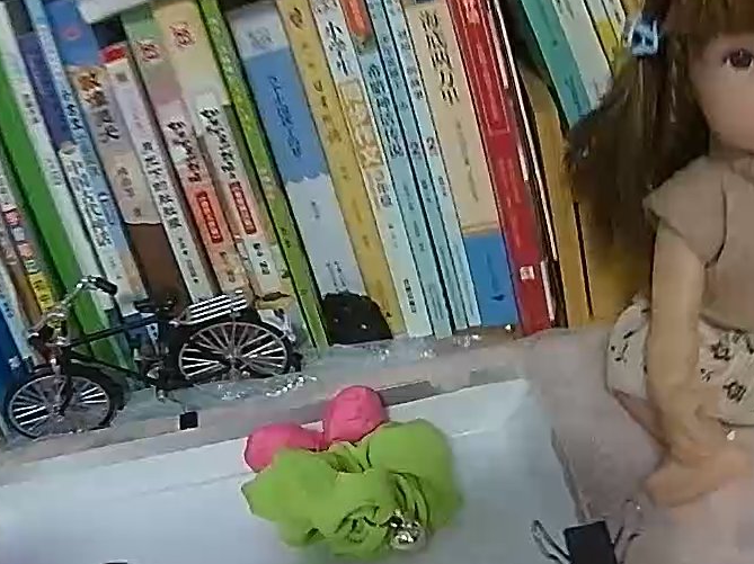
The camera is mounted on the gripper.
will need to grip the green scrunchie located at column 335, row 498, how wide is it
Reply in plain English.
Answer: That'd be about 47 millimetres.
